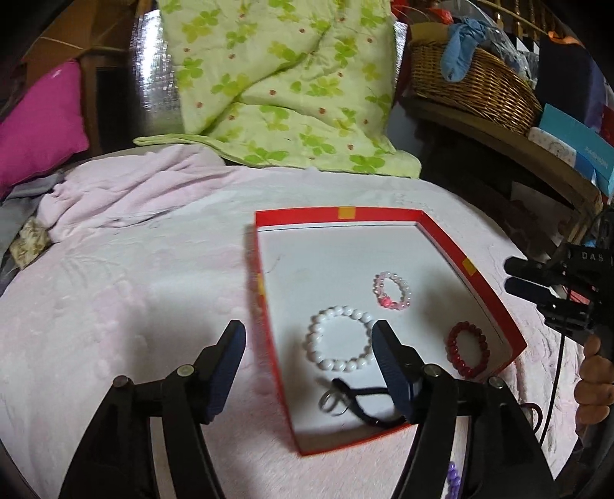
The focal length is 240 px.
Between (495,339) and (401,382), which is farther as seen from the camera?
(495,339)

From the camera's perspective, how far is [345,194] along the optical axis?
0.419m

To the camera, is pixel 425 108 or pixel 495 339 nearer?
pixel 495 339

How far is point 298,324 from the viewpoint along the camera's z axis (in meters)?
0.200

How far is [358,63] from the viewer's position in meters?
0.583

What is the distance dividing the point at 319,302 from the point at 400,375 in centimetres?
14.9

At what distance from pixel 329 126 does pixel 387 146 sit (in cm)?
22.2

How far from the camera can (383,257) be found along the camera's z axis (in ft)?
0.926

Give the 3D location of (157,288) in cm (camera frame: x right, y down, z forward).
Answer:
(-15.9, 2.7, 21.4)

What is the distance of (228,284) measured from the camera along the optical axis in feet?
0.757

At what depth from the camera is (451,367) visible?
175mm

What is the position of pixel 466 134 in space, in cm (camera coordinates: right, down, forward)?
(48.1, -38.6, 50.4)

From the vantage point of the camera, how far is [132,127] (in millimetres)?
587

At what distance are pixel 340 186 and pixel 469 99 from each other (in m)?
0.479

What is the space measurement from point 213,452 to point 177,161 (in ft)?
1.459

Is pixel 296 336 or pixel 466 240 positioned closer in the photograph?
pixel 296 336

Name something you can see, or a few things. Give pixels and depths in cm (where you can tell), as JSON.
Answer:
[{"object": "blue box", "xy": [580, 146]}, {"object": "white bracelet", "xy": [340, 338]}, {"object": "wooden shelf", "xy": [510, 142]}, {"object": "red-rimmed tray", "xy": [384, 212], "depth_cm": 33.3}, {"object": "magenta pillow", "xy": [35, 131]}, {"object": "pale pink blanket", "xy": [134, 276], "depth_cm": 22.1}]

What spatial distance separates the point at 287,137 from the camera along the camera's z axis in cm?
58.5
